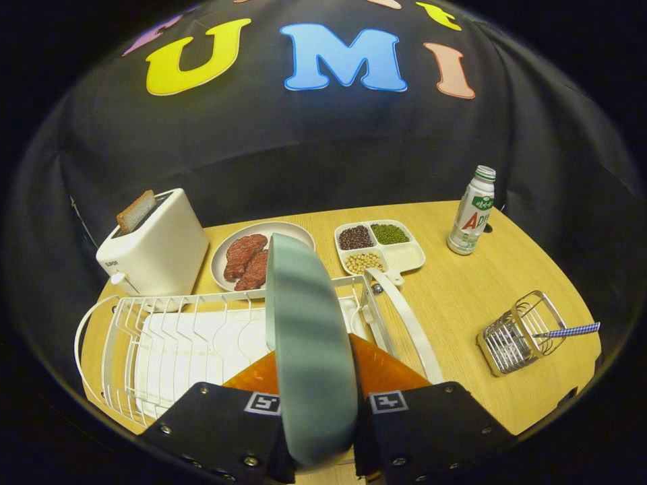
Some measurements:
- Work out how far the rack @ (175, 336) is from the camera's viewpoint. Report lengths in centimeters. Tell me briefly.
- Around 24.8 cm.
